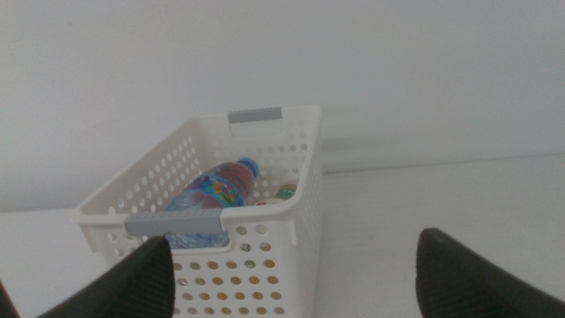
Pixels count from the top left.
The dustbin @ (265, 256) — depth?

Around 290 millimetres.

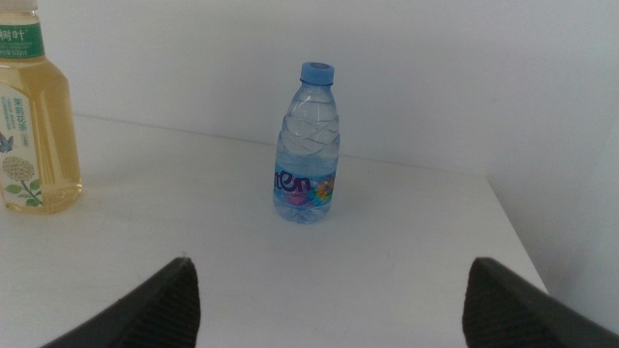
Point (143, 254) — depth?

Around 394 millimetres.

